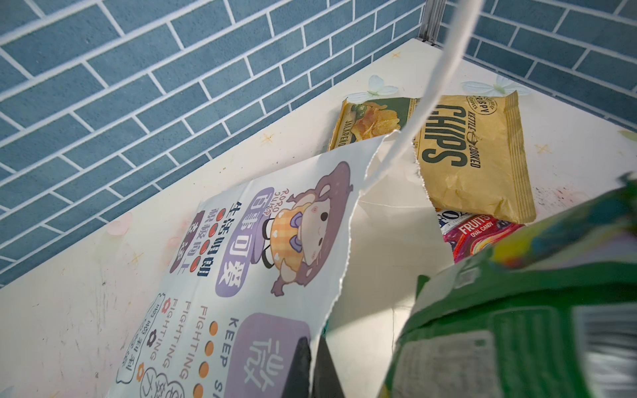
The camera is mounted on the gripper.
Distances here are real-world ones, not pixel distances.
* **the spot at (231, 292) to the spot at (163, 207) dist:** 0.38m
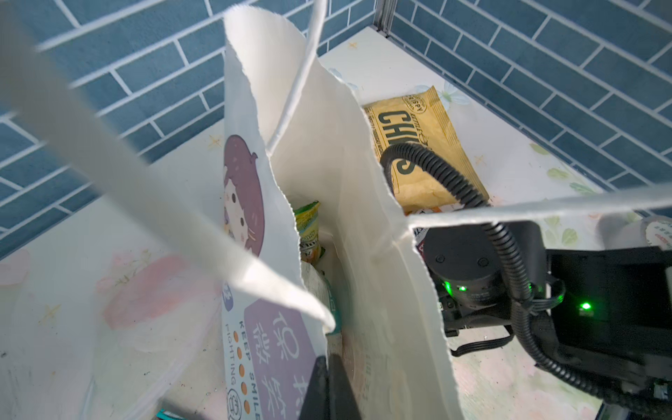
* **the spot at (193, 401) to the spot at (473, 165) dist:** 0.56m
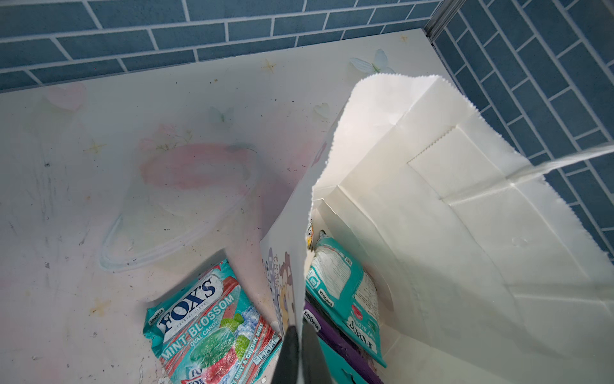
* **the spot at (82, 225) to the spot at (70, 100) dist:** 0.19m
